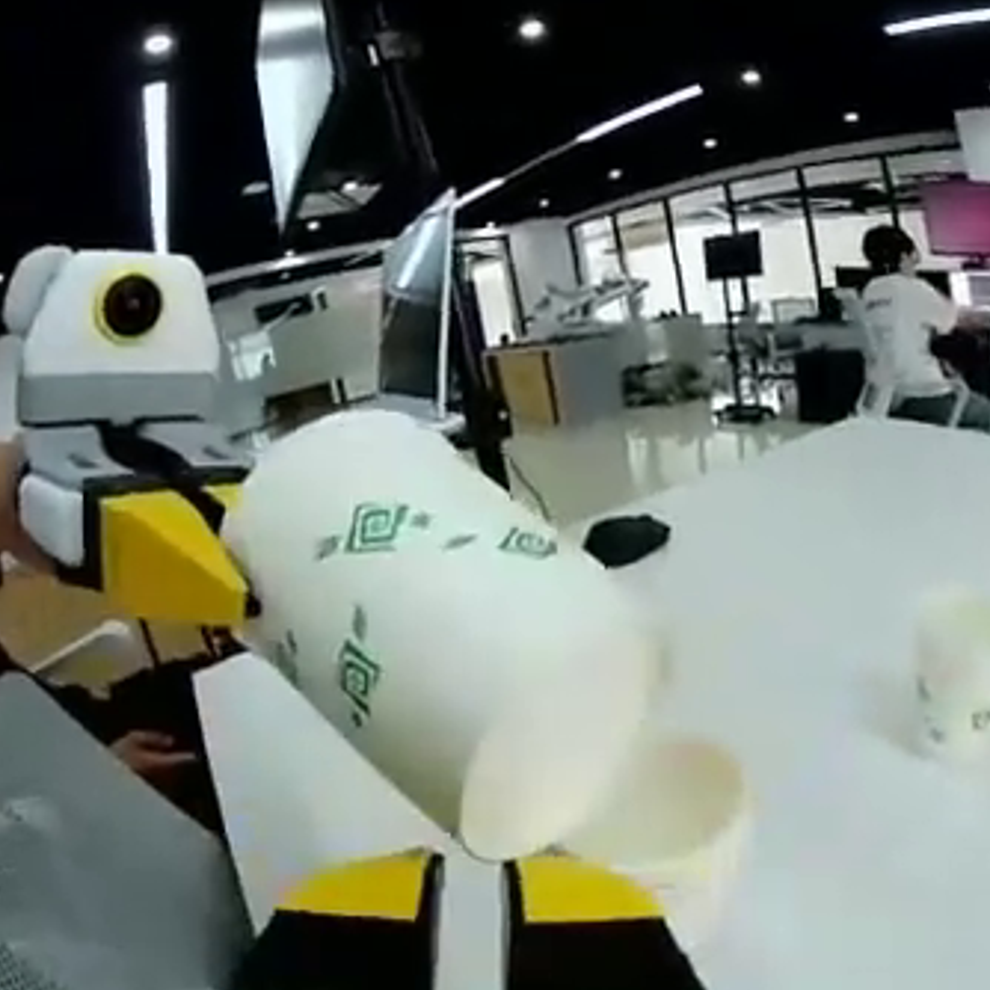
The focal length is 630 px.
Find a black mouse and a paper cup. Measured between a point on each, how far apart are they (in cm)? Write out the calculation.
Black mouse: at (618, 543), depth ≈ 61.8 cm
Paper cup: at (457, 641), depth ≈ 9.4 cm
Gap across the image ≈ 15.7 cm
Depth gap = 61.8 − 9.4 = 52.4 cm
Straight-line distance = √(gap across the image² + depth gap²) = √(15.7² + 52.4²) = 54.7 cm
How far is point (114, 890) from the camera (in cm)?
23.5
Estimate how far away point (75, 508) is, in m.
0.14
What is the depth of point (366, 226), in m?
5.50
